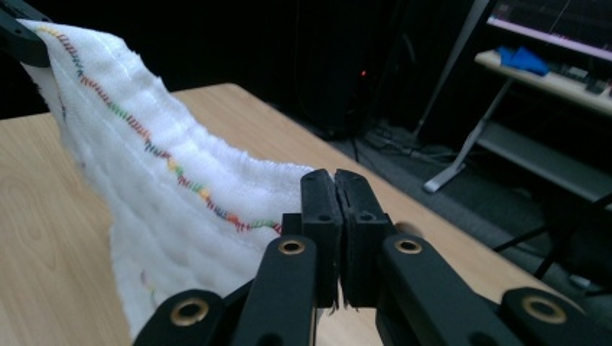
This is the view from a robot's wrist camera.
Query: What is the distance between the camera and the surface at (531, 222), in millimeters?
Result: about 1762 mm
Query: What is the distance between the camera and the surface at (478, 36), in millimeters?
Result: about 1795 mm
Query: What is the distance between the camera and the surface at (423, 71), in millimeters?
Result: about 2075 mm
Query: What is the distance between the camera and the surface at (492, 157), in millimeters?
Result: about 2003 mm
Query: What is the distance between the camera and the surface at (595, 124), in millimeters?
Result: about 1585 mm
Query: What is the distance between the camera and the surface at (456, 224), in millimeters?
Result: about 1608 mm
